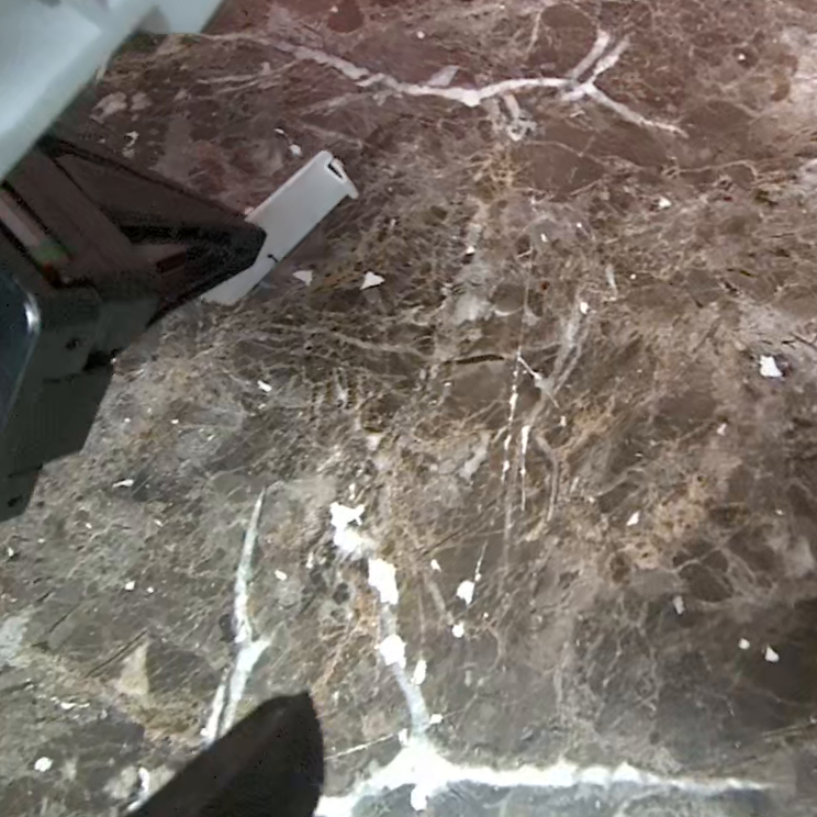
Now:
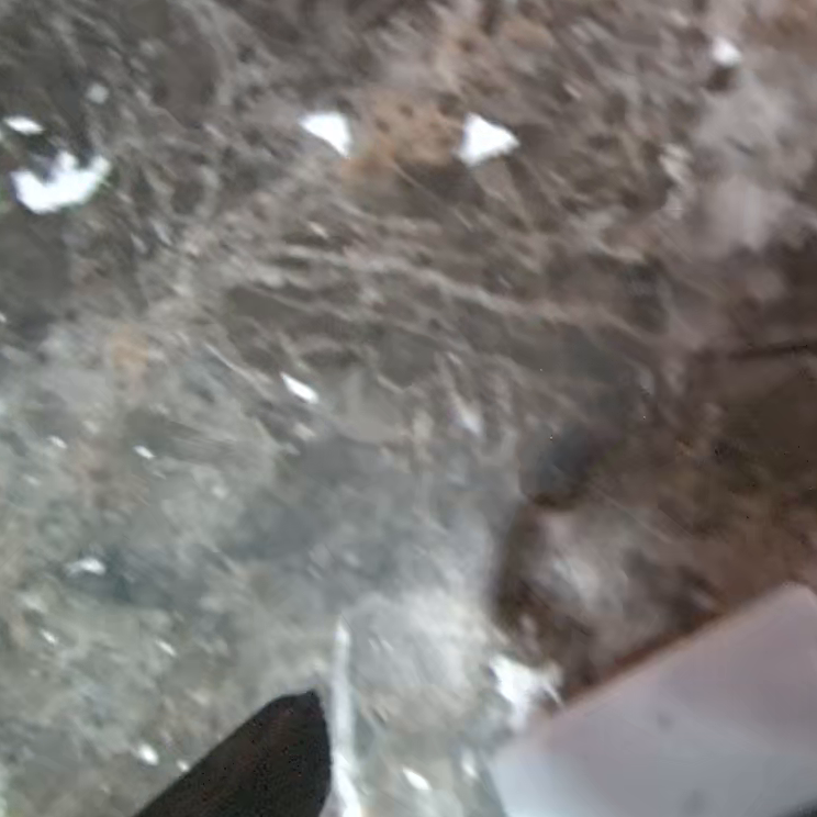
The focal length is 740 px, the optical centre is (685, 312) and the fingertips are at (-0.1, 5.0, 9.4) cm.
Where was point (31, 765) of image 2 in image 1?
[51, 604]
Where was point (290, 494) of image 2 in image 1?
[248, 436]
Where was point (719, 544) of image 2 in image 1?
[443, 441]
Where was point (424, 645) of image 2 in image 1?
[298, 504]
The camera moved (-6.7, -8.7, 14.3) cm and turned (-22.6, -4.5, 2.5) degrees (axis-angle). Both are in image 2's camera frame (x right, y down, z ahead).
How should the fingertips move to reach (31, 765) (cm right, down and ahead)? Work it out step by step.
In image 1: (51, 604)
Lens distortion: small
Corrected for the turn = (51, 604) rotated by (22.6, 4.5, -2.5) degrees = (192, 313)
Shift in y = 313 − 765 = -452 px
Pixels from centre = 313 − 312 = 1 px
Depth = (focal length × move down − pixels from centre × move ahead) / shift = (740 × (-8.7) − 1 × 14.3) / (-452) = (-6438 − 14.3) / (-452) = -6452.3 / (-452) = 14.3 cm
Right of the camera ≈ -12.7 cm
Down from the camera ≈ 8.2 cm
From the fingertips = (right, down, depth) − fingertips = (-12.7, 8.2, 14.3) − (-0.1, 5.0, 9.4) = (-12.6, 3.2, 4.9) cm
Is that point where the fingertips would close? no
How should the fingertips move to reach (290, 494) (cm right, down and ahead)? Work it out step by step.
In image 1: (248, 436)
Lens distortion: small
Corrected for the turn = (248, 436) rotated by (22.6, 4.5, -2.5) degrees = (320, 158)
Shift in y = 158 − 494 = -336 px
Pixels from centre = 158 − 312 = -154 px
Depth = (focal length × move down − pixels from centre × move ahead) / shift = (740 × (-8.7) − (-154) × 14.3) / (-336) = (-6438 − (-2202.2)) / (-336) = -4235.8 / (-336) = 12.6 cm
Right of the camera ≈ -6.7 cm
Down from the camera ≈ 2.9 cm
From the fingertips = (right, down, depth) − fingertips = (-6.7, 2.9, 12.6) − (-0.1, 5.0, 9.4) = (-6.6, -2.1, 3.2) cm
Is that point where the fingertips would close? no
